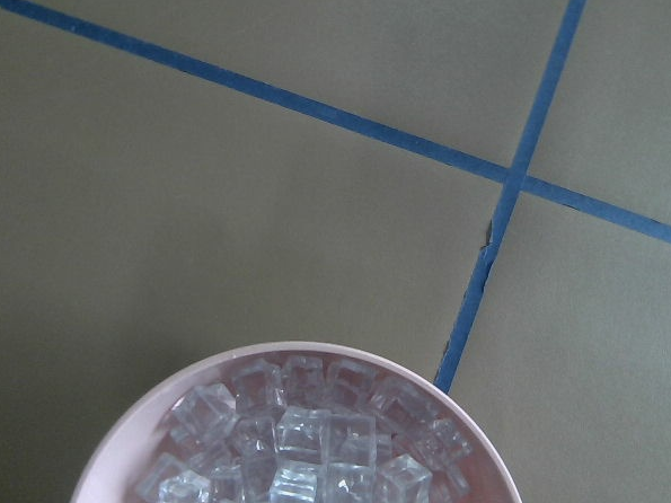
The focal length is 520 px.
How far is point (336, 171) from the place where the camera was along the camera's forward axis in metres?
0.324

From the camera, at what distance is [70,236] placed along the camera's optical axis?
0.326 metres

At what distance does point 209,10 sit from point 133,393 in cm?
24.3

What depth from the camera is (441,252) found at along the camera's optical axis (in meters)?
0.322

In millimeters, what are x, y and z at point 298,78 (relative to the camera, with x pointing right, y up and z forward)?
(-23, 108, 325)

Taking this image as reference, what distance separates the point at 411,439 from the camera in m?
0.255

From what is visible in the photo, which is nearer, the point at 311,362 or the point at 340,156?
the point at 311,362

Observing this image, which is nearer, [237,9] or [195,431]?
[195,431]

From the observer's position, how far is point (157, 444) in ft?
0.901

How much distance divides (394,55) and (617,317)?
21.3 centimetres

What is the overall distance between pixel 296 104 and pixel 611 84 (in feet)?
0.645

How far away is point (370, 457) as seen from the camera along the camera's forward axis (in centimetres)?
25.8

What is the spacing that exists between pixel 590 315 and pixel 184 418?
0.244 meters

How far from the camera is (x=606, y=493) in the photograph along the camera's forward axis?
0.319 meters

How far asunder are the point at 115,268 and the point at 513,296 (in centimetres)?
24.7

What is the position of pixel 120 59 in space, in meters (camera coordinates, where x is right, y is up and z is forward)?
(-0.135, 0.121, 0.327)

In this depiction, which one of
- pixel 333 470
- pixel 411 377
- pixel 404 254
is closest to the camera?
pixel 411 377

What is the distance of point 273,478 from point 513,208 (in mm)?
208

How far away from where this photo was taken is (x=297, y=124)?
325 mm

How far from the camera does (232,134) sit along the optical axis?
0.325m

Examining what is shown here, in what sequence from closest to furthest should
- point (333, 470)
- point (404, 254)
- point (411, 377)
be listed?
point (411, 377) → point (333, 470) → point (404, 254)

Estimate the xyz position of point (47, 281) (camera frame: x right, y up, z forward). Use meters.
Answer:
(-0.179, -0.019, 0.325)
